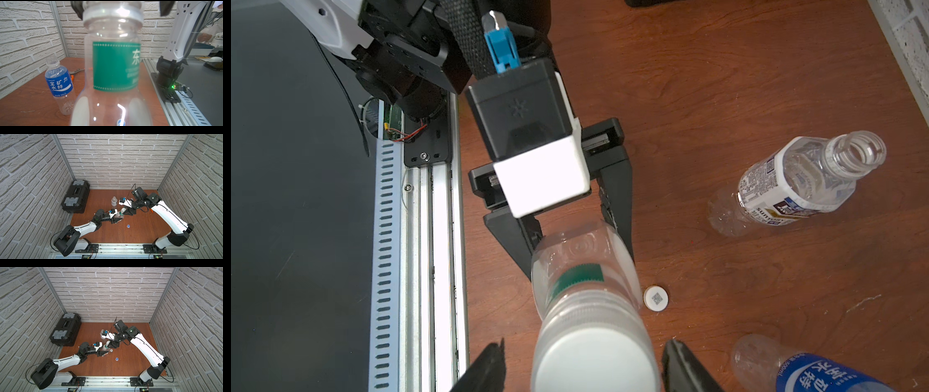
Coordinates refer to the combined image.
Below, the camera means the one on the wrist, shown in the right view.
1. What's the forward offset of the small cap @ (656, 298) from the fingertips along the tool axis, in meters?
0.213 m
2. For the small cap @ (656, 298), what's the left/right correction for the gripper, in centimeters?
Right 9.0 cm
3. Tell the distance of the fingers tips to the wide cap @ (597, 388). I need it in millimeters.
16 mm
